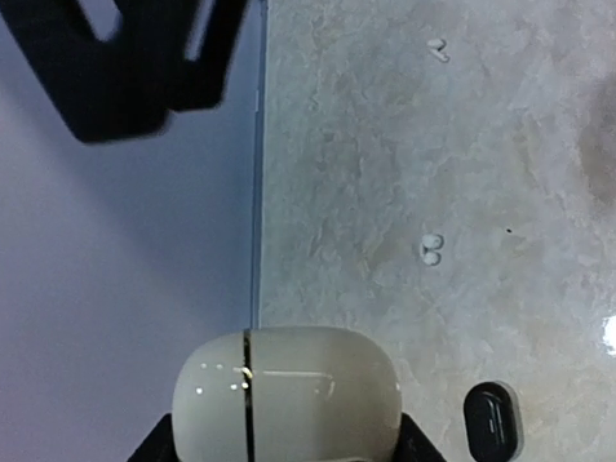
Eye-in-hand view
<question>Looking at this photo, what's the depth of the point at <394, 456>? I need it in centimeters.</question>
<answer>around 7 cm</answer>
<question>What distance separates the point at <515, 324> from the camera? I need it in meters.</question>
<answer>around 0.31 m</answer>
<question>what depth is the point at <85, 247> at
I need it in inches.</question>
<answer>around 19 in</answer>
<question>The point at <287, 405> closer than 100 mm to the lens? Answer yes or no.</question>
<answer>yes</answer>
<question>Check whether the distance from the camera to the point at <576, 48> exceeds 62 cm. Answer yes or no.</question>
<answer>no</answer>
